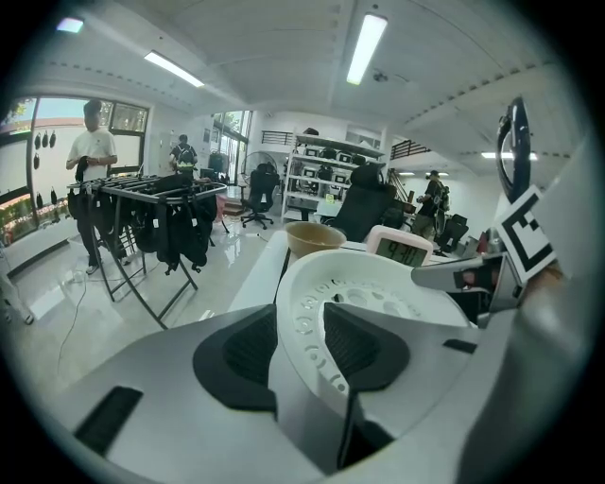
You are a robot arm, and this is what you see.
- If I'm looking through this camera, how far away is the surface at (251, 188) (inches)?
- roughly 87.8 in
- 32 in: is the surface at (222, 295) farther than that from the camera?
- yes
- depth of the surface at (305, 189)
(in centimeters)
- roughly 342.0 cm
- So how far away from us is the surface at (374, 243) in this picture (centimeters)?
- roughly 27.4 cm
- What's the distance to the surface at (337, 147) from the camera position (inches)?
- roughly 106.4 in
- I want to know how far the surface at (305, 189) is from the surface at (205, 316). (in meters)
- roughly 3.208 m
